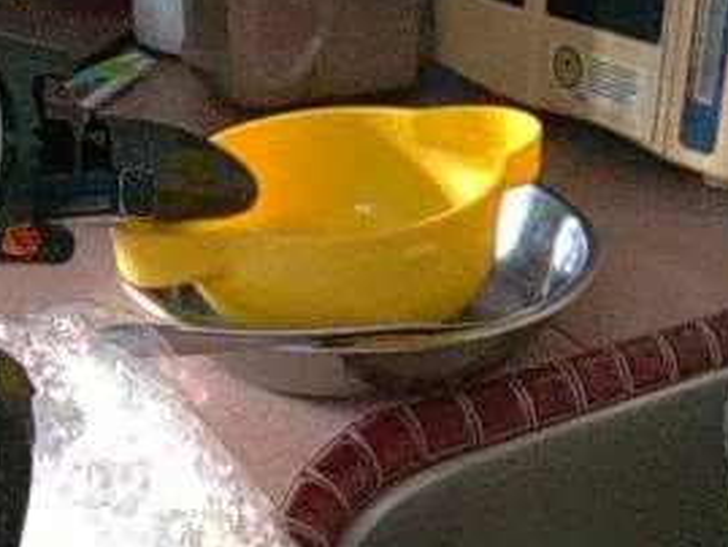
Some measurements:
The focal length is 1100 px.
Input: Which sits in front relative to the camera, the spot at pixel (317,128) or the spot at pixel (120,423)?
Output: The spot at pixel (120,423).
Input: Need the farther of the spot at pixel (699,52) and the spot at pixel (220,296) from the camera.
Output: The spot at pixel (699,52).
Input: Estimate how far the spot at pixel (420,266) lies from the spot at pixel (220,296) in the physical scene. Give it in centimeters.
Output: 6.0 centimetres.
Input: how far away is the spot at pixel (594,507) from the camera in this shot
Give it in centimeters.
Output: 36.0 centimetres.
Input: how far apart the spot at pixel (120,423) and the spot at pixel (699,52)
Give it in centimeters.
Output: 28.2 centimetres.
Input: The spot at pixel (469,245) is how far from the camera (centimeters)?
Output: 32.5 centimetres.
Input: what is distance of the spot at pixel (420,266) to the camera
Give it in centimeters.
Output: 31.8 centimetres.
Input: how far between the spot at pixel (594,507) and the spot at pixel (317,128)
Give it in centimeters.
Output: 16.1 centimetres.
